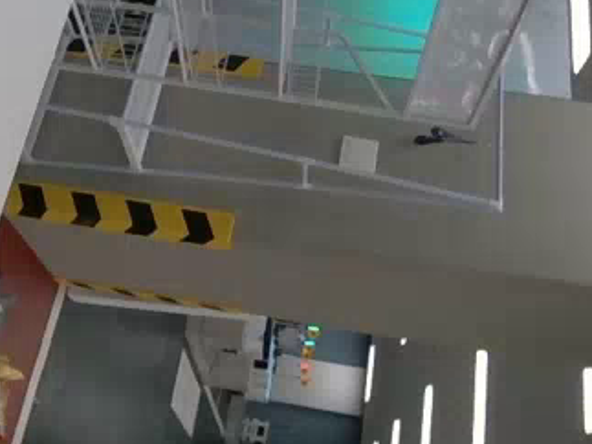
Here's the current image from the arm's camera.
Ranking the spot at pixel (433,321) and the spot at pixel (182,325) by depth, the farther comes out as the spot at pixel (182,325).
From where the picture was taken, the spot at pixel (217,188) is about 2.35 meters away.
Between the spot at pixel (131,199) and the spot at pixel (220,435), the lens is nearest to the spot at pixel (131,199).
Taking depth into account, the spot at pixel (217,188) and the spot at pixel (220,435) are 8.25 meters apart.
